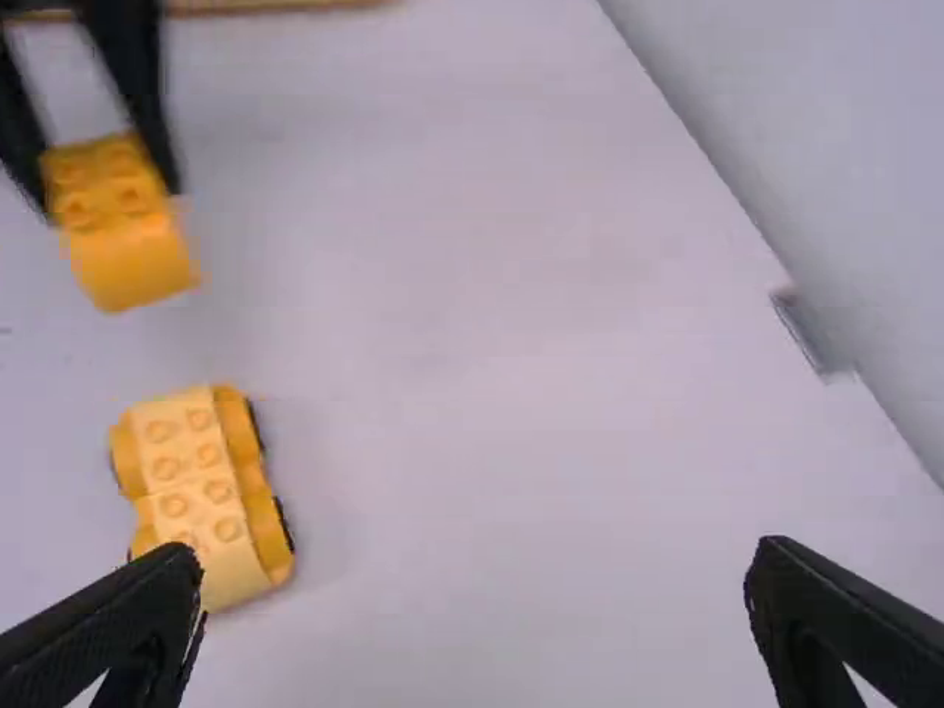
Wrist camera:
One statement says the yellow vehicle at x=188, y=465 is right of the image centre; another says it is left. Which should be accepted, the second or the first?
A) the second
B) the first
A) the second
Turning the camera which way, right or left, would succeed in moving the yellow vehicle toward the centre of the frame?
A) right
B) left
B) left
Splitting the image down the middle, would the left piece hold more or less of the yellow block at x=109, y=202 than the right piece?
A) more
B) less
A) more
